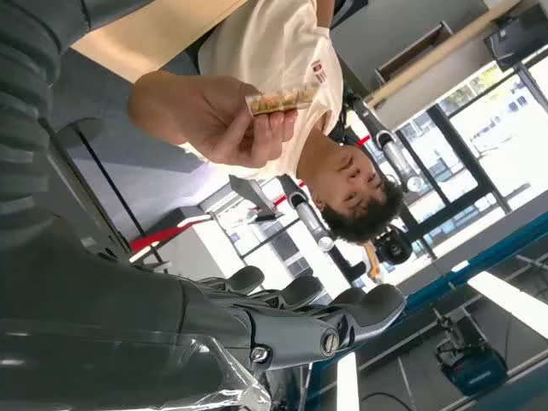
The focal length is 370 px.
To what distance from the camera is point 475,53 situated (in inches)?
106.06

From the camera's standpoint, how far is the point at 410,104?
2.869 meters

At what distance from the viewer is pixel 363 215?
3.139 ft

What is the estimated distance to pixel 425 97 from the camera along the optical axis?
9.278 ft

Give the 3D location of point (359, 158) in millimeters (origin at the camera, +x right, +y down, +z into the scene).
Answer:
(222, -121, 948)

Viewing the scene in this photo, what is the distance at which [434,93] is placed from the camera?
2.806m

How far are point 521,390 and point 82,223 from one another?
230.1 centimetres

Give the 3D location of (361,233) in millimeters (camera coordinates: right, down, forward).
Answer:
(236, 74, 975)

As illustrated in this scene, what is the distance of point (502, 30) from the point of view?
2.602 meters

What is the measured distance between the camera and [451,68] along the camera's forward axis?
9.007 ft

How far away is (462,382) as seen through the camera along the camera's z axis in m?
1.866

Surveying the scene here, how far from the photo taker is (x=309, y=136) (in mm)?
977

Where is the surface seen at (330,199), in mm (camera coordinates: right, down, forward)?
(150, -15, 974)
